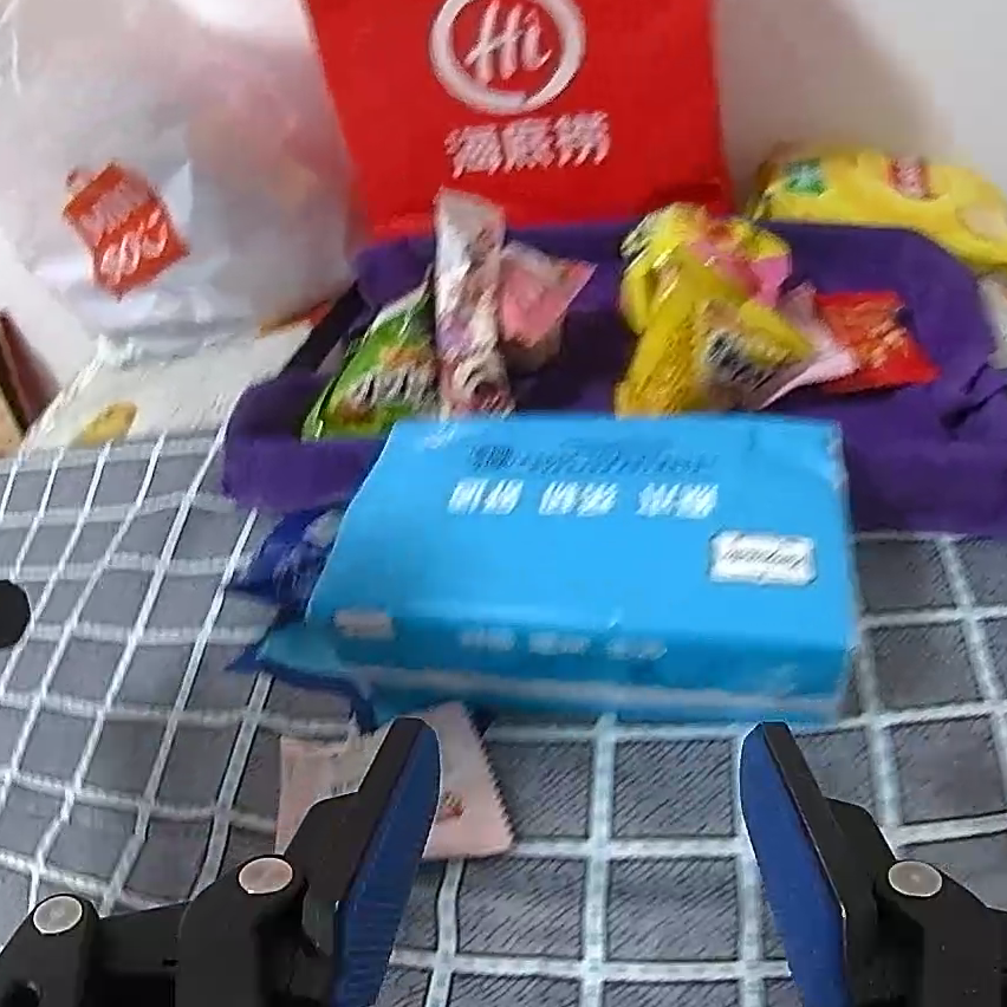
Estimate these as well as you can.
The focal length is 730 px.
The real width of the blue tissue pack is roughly 9.3 centimeters.
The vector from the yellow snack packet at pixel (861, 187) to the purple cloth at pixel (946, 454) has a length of 24.4 centimeters.
